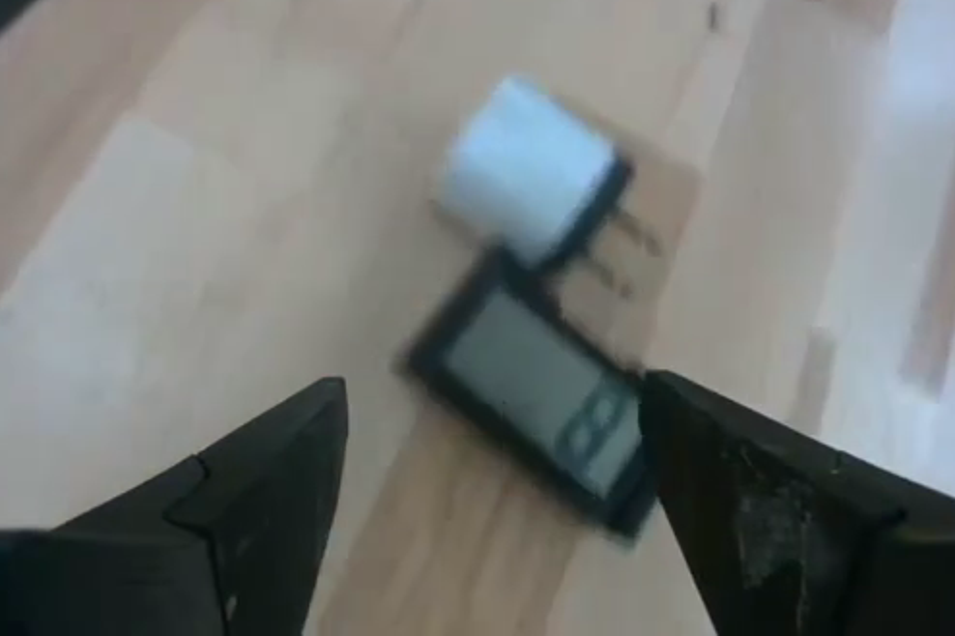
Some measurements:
Does the small white block measure wider than 0.02 metres across?
Options: No | Yes
Yes
How far is the grey display from where the picture was taken?
Options: 0.262 metres | 0.135 metres
0.135 metres
